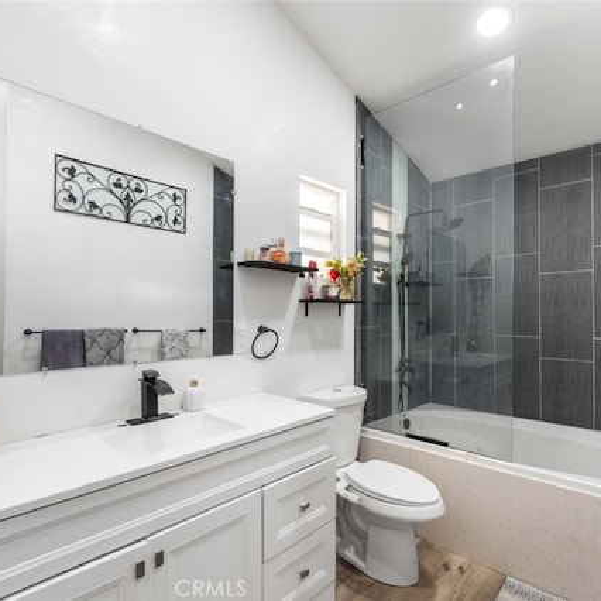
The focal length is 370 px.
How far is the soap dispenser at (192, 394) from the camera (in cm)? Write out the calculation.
Opposite edges: (192, 377), (192, 411)
True size ≈ 14.5 cm
Size in pixels = 411 - 377 = 34 px
Distance from the camera = focal length · true size / size in pixels = 370 · 14.5 / 34 = 157.8 cm
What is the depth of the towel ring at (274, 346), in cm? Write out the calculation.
Opposite edges: (262, 325), (262, 360)
True size ≈ 18.2 cm
Size in pixels = 360 - 325 = 35 px
Distance from the camera = focal length · true size / size in pixels = 370 · 18.2 / 35 = 192.4 cm
